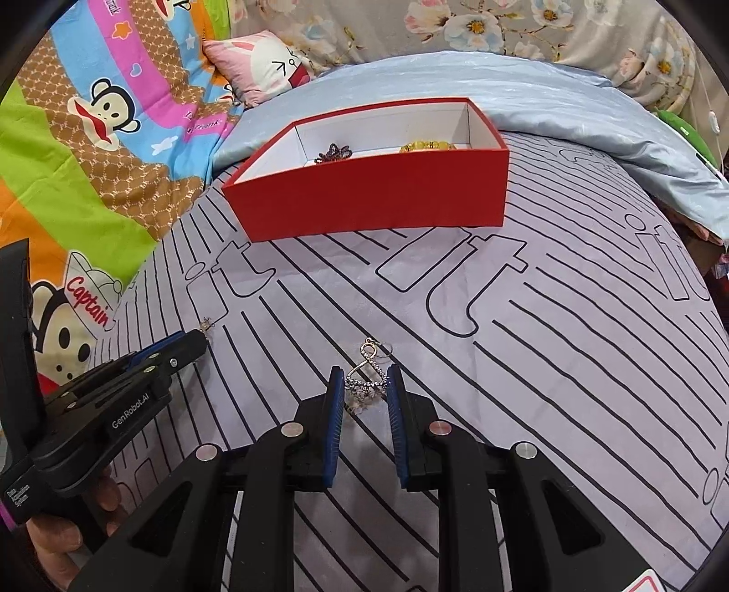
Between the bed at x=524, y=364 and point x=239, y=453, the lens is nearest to point x=239, y=453.
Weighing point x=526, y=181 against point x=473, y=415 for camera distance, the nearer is point x=473, y=415.
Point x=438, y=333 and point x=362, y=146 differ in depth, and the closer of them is point x=438, y=333.
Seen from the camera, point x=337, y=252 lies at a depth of 216 mm.
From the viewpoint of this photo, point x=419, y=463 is 66 mm away.
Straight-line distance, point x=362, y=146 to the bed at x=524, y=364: 321 mm.
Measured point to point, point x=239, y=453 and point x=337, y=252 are 171 mm apart.
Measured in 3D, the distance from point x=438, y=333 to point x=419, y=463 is 99 mm.
